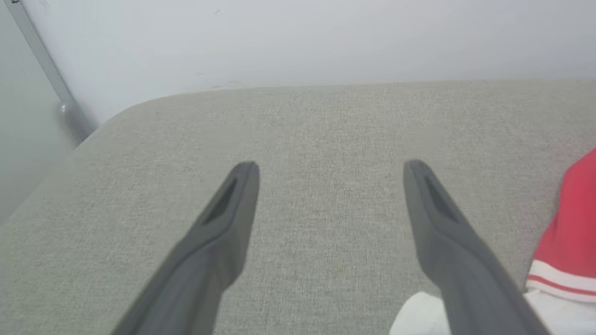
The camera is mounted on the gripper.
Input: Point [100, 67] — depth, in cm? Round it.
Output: That's 72 cm.
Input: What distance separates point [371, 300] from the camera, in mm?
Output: The camera is 218 mm from point [371, 300].
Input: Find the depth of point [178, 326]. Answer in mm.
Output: Depth: 67 mm.
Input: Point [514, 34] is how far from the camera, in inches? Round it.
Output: It's 21 in away.
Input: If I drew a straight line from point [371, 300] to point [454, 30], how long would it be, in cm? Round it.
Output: roughly 50 cm
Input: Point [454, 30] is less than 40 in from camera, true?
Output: yes
